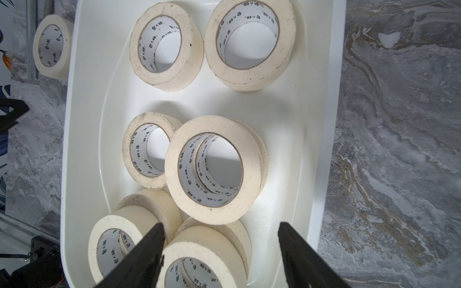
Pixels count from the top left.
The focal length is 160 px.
1. If I draw an arrow from the gripper to the tape roll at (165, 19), does it point left or right?
left
2. If the items were listed from top to bottom as they appear in the image, would the tape roll come after the art tape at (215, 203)?
no
